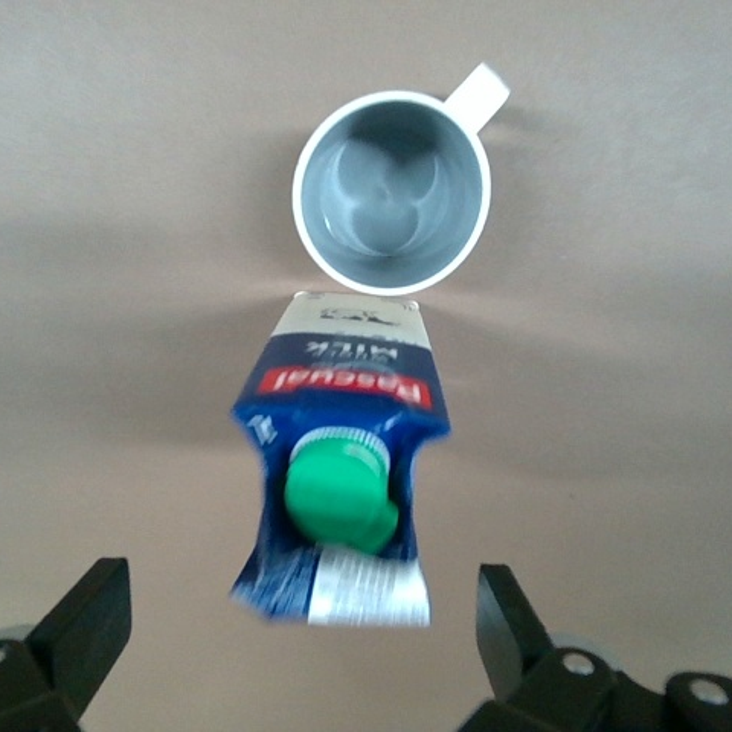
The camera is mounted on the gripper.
Aligning the TCP with the cup at pixel (392,171) requires a shift to the right.
In the wrist camera image, the vertical offset of the green cap at pixel (334,496) from the gripper's pointing line is 0.9in up.
Only counting the approach direction, the green cap at pixel (334,496) is forward of the fingertip plane by 0.7in.
The cup at pixel (392,171) lies ahead of the gripper tips, along the gripper axis, by 7.1in.
In the gripper's own frame, the cup at pixel (392,171)'s up/down displacement from the approach line is 6.3in up.
